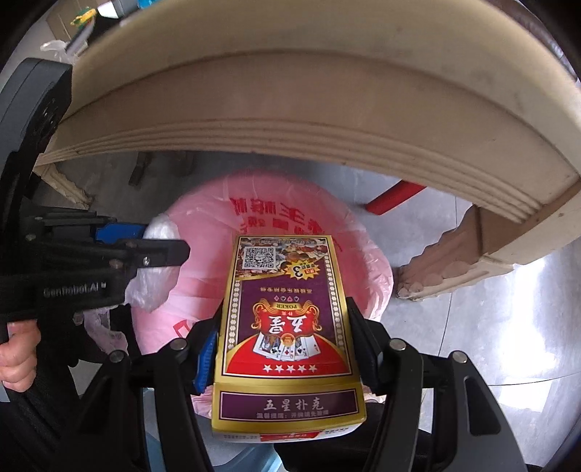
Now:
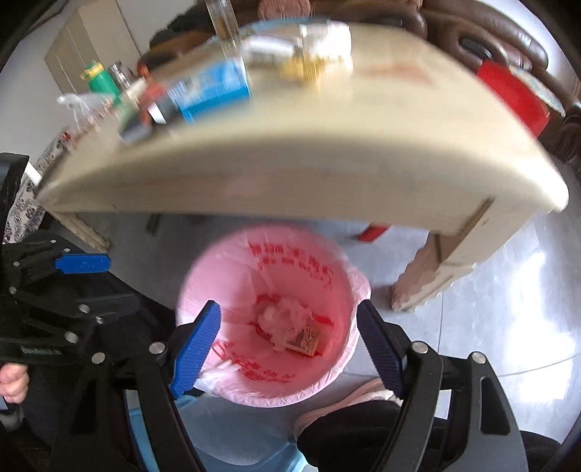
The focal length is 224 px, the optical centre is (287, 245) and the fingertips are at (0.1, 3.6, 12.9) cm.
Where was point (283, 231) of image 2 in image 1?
[277, 183]
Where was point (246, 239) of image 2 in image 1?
[226, 191]
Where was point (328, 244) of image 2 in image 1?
[338, 207]
